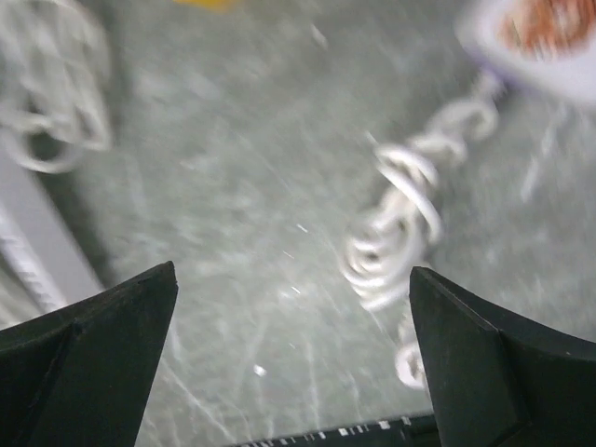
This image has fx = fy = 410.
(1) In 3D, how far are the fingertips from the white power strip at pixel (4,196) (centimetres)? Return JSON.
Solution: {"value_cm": 26.7}
